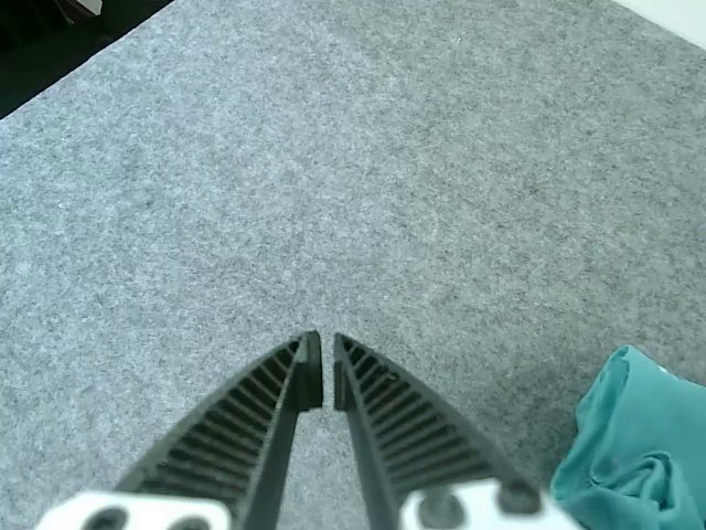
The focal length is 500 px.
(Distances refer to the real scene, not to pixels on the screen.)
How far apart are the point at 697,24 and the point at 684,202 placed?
5.99 inches

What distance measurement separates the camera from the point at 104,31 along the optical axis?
2.685 feet

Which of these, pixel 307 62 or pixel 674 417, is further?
pixel 307 62

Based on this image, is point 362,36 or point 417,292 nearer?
point 417,292

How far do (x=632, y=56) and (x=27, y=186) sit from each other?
1.447ft

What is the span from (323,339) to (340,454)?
64 millimetres

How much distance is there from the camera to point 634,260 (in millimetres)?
311

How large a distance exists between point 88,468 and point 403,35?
0.357m

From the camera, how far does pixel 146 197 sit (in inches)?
12.95

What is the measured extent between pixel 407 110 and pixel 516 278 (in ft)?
0.470

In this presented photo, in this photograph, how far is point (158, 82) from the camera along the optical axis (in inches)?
14.41

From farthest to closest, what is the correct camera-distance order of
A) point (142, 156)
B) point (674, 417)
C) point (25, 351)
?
1. point (142, 156)
2. point (25, 351)
3. point (674, 417)

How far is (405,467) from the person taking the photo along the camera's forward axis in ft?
0.279

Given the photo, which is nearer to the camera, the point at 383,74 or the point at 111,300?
the point at 111,300

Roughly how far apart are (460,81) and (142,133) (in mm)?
231

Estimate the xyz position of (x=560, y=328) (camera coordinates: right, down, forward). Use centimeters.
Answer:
(12.3, 3.7, 29.4)

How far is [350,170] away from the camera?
1.109 ft

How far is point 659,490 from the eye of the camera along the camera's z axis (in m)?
0.222

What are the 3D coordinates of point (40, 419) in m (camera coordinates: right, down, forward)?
(-0.172, 0.084, 0.275)

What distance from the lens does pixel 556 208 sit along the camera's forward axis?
326 mm

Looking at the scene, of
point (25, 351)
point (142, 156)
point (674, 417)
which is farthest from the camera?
point (142, 156)

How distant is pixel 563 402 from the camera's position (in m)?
0.278

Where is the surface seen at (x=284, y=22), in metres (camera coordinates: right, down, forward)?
(-0.053, -0.190, 0.390)
